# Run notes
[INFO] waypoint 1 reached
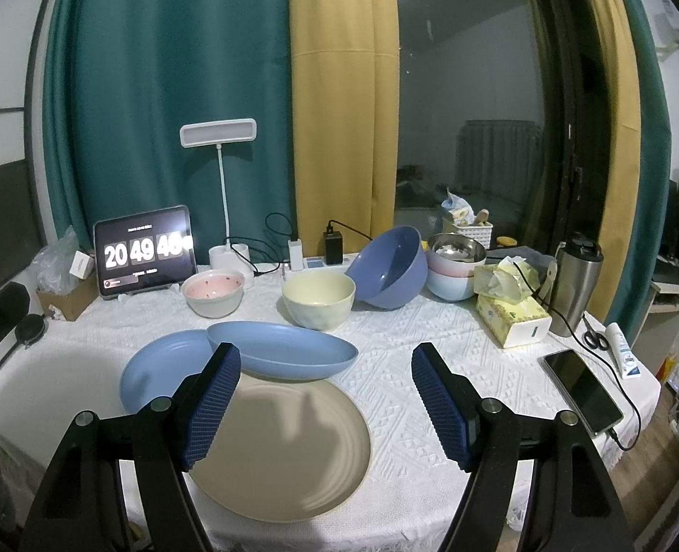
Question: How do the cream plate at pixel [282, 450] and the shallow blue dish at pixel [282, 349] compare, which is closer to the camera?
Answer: The cream plate

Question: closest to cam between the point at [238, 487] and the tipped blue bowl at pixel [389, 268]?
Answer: The point at [238, 487]

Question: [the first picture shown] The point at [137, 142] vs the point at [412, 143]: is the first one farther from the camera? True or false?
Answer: False

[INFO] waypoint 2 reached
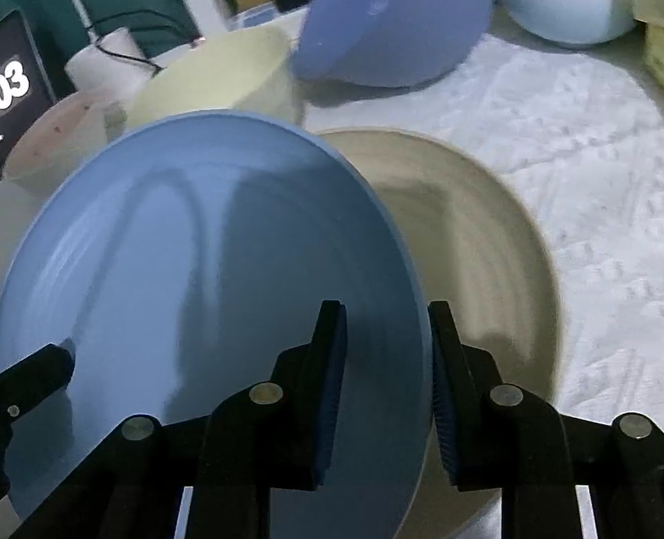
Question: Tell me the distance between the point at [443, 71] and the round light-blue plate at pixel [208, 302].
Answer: 7.5 inches

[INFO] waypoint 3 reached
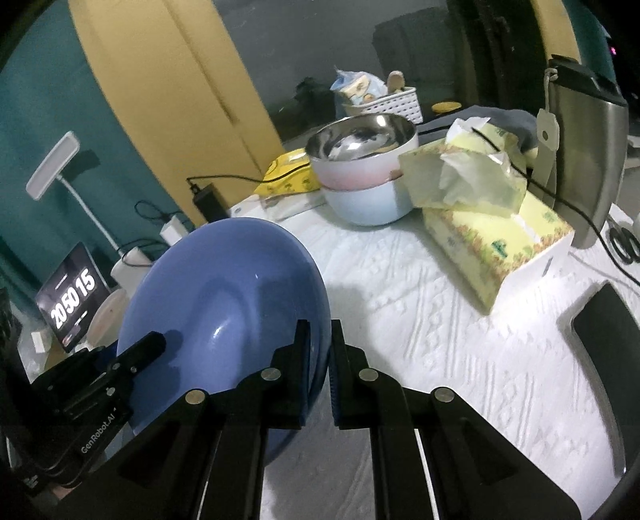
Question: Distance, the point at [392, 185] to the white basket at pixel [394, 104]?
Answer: 6.8 inches

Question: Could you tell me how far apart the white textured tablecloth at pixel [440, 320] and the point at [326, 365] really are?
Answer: 4.5 inches

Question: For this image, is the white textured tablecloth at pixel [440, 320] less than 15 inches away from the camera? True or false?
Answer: True

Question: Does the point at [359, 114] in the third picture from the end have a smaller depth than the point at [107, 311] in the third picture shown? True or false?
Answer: False

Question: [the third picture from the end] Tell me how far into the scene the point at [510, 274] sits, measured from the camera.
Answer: 15.5 inches

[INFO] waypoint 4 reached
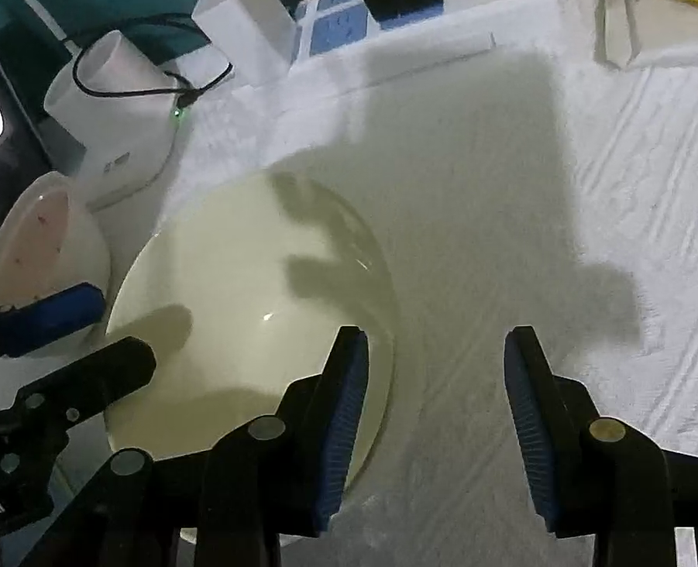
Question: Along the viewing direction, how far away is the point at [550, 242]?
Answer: 6.5 inches

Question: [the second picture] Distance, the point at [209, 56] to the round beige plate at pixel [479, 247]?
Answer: 9.2 inches

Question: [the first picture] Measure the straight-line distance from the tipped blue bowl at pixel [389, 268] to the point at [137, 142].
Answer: 25.2 inches

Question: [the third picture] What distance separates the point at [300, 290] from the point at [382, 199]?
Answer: 4.8 inches

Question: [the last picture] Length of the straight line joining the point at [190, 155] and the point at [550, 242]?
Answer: 8.8 inches

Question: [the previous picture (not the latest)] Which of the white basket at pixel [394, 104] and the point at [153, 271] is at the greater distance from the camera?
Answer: The white basket at pixel [394, 104]

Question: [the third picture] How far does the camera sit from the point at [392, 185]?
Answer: 8.0 inches

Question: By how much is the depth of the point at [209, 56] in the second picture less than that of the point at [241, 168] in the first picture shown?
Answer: 11.8 inches

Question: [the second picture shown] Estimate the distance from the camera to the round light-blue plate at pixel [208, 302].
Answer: 6.1 inches

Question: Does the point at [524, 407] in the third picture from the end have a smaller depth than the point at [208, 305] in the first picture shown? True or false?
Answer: True

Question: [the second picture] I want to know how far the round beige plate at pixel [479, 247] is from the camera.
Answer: 6.7 inches

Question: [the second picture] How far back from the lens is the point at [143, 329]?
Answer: 6.2 inches

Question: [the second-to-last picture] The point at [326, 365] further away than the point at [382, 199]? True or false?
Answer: False

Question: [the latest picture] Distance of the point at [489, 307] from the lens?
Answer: 6.7 inches

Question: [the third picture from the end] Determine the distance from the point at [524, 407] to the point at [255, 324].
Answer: 3.8 inches

